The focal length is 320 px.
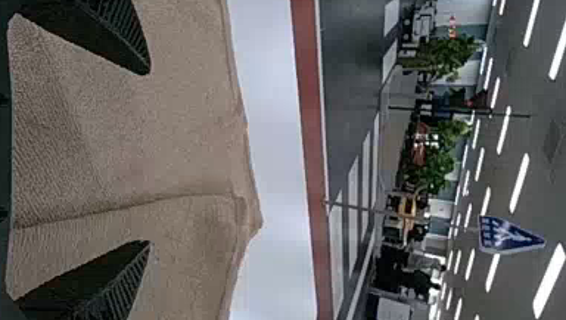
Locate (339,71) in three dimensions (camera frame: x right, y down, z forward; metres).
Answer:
(0.666, -1.041, 3.745)

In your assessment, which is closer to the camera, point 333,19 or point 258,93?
point 258,93

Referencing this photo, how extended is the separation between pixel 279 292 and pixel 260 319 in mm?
70

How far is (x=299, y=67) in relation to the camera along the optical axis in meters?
2.669

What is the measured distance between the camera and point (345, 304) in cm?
555.8

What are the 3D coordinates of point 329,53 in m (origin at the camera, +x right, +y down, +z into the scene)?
(0.487, -1.116, 3.342)

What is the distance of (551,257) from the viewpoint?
4.305m

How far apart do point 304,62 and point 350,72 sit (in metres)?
1.586

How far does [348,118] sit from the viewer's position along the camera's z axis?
4.360 m

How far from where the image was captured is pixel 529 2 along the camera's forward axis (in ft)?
23.458

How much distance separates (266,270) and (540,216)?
229.94 inches

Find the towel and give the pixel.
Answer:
(187, 129)

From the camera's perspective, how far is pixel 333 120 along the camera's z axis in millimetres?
3726

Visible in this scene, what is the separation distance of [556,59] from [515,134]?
2.285 meters

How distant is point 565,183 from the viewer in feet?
13.595

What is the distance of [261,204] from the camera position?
49.2 cm

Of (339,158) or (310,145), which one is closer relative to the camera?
(310,145)

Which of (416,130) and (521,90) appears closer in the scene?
(521,90)
